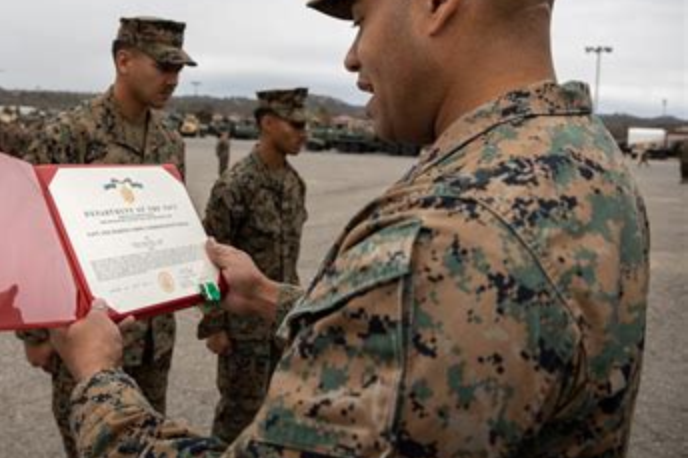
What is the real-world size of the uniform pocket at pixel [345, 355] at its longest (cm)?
Around 20 centimeters
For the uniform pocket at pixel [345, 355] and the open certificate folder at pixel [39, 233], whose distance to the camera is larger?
The open certificate folder
